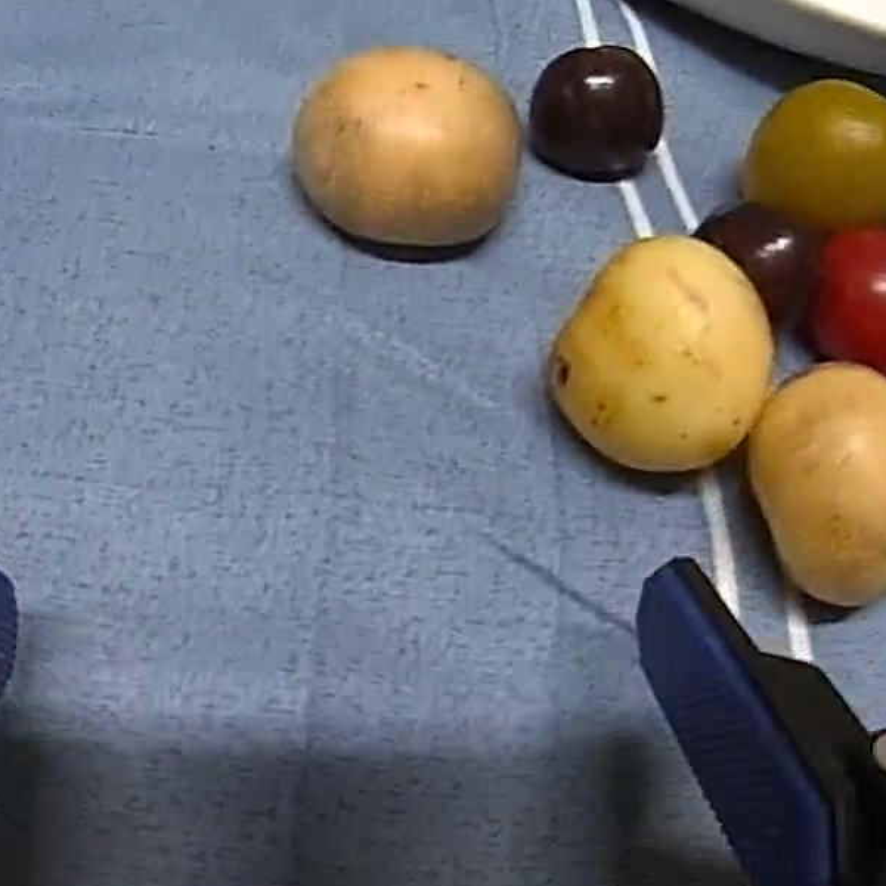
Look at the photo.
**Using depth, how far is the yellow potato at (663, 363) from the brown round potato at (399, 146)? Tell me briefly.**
That's roughly 6.3 cm.

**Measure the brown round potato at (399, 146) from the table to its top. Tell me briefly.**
It stands 2.6 cm high.

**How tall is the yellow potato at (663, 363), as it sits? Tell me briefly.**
It stands 3.3 cm high.

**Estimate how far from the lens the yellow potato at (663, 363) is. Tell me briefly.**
Approximately 13.3 cm.

